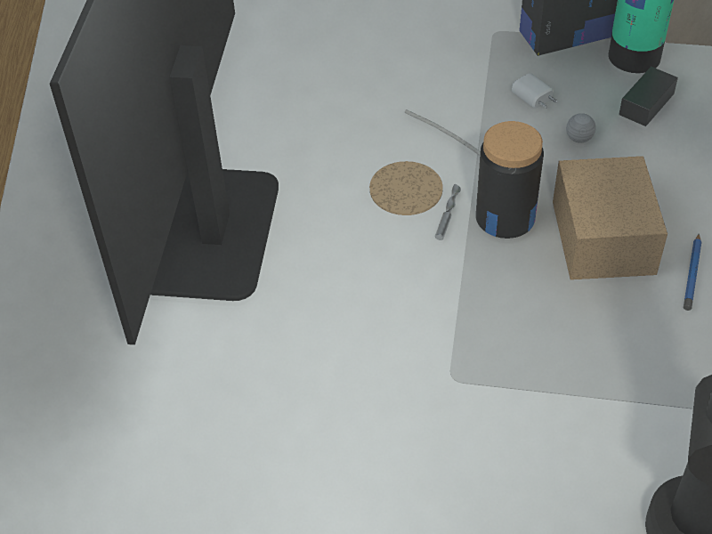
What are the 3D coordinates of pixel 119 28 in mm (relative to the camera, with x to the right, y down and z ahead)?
(-220, -222, 1056)

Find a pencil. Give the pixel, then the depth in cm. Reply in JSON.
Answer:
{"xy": [692, 273], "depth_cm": 137.9}

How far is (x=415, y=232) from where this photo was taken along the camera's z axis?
145.1cm

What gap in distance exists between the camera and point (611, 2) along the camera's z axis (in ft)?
5.395

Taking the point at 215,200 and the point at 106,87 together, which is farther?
the point at 215,200

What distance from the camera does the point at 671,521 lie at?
1.137 metres

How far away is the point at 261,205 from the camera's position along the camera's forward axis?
4.847ft

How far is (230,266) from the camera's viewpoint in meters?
1.409

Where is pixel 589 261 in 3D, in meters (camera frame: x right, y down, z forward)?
(0.281, -0.007, 1.365)

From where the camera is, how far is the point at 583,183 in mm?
1391

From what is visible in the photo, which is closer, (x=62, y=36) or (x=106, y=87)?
(x=106, y=87)

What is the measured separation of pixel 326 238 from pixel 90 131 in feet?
1.644

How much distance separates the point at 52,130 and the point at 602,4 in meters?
0.808

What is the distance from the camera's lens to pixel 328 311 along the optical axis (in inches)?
53.99

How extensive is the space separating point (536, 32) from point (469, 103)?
156mm

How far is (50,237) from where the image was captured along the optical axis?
1465 mm

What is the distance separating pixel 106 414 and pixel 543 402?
493mm

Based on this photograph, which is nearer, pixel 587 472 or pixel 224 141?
pixel 587 472
